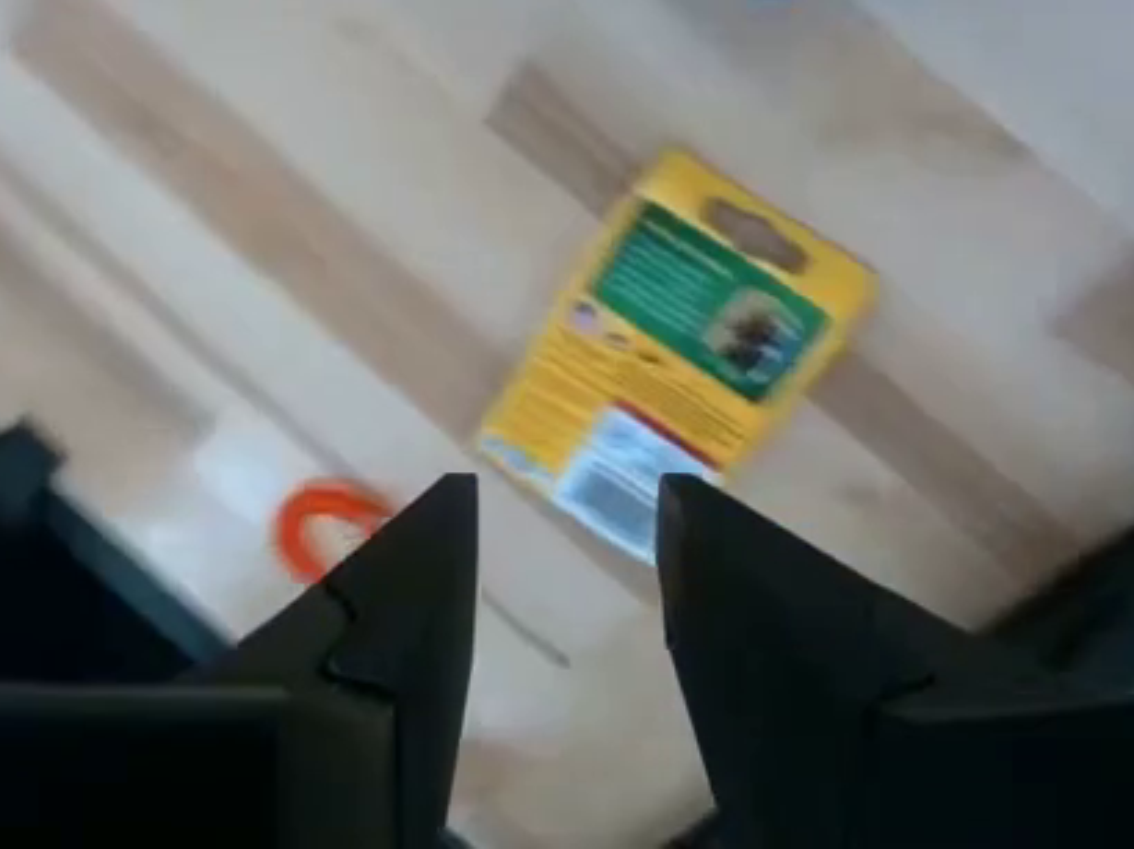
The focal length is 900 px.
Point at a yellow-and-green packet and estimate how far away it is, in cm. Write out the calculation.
Position in the image: (690, 352)
Endpoints: (569, 515), (774, 207)
Apparent size = √((774 - 569)² + (515 - 207)²) = 370 px
True size ≈ 11.4 cm
Depth = focal length × true size / apparent size = 900 × 11.4 / 370 = 27.7 cm
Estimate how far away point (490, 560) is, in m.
0.319
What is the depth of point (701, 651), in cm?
8.9
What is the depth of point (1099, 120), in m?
0.223
